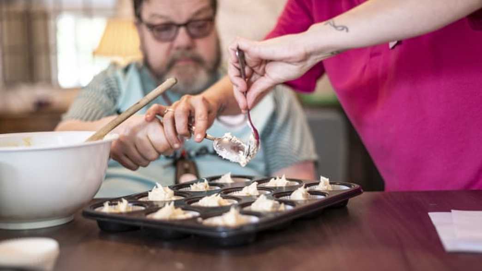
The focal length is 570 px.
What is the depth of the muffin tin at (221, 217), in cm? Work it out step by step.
Endpoints: (85, 217), (363, 191)
Physical span: about 38.6 cm
Apparent span = sqrt((363 - 85)^2 + (217 - 191)^2) = 279 px
Depth = focal length * physical span / apparent span = 570 * 38.6 / 279 = 78.9 cm
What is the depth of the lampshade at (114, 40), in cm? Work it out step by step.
Endpoints: (92, 53), (142, 53)
Physical span: about 23.9 cm
Apparent span = 142 - 92 = 50 px
Depth = focal length * physical span / apparent span = 570 * 23.9 / 50 = 272.5 cm
